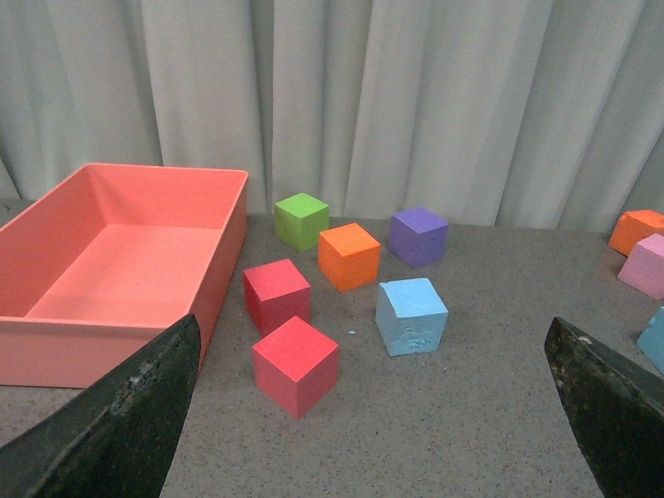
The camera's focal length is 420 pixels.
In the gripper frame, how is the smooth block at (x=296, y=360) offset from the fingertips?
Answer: left 1.6 inches, down 8.0 inches and forward 7.8 inches
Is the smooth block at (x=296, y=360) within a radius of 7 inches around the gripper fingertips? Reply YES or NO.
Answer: NO
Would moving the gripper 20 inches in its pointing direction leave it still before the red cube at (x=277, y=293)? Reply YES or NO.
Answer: NO
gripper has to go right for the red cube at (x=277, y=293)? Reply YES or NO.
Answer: NO
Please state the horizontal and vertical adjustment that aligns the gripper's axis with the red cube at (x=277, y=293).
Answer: left 2.7 inches and down 7.7 inches
